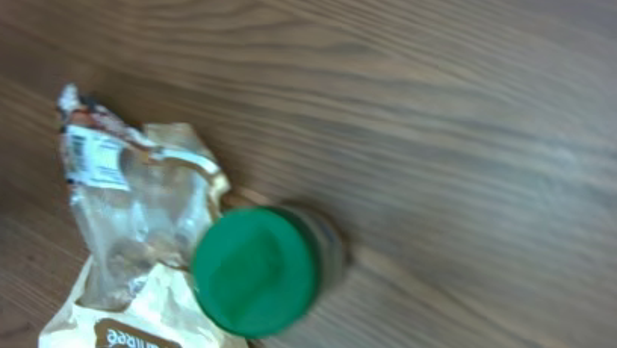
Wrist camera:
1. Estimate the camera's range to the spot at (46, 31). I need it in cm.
roughly 38.9 cm
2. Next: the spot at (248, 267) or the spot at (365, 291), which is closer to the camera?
the spot at (248, 267)
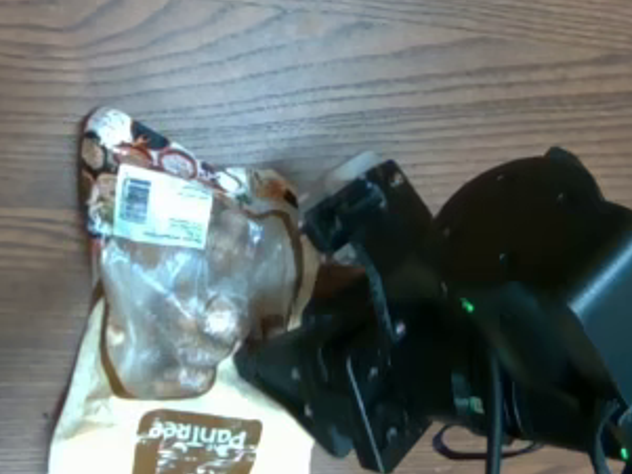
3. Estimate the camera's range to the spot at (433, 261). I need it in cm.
roughly 23.8 cm
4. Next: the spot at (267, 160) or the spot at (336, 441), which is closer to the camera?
the spot at (336, 441)
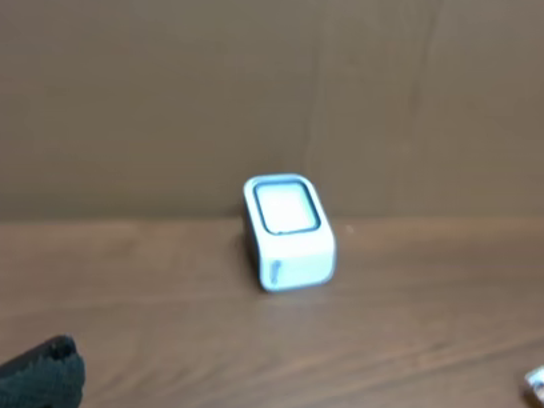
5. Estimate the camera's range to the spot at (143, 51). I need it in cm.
roughly 51.6 cm
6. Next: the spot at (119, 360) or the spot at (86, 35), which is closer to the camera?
the spot at (119, 360)
